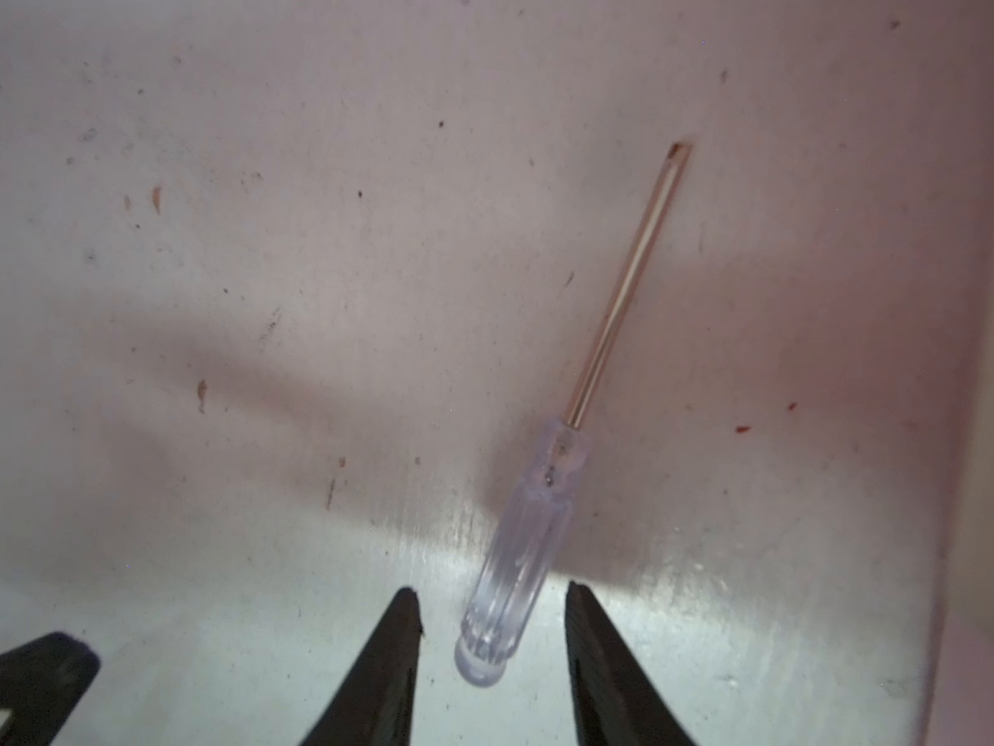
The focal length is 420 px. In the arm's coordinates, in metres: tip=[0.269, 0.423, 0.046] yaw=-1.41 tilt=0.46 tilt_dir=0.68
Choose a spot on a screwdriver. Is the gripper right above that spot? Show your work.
Screwdriver: at (536, 516)
Where the gripper would land: (507, 543)
Offset right in the picture ≈ 0.009 m
Offset up in the picture ≈ 0.009 m
Picture right, in the arm's axes = (cos(yaw), sin(yaw)) = (cos(-1.41), sin(-1.41)) = (0.160, -0.987)
Picture up, in the arm's axes = (-sin(yaw), cos(yaw)) = (0.987, 0.160)
Move = offset right × picture right + offset up × picture up = 0.009 × (0.160, -0.987) + 0.009 × (0.987, 0.160) = (0.010, -0.007) m
New position = tip + move = (0.269, 0.423) + (0.010, -0.007) = (0.279, 0.416) m
Length of the move = √(0.010² + (-0.007)²) = 0.012 m
Lined up (within 0.02 m)? 0.012 < 0.02, so yes
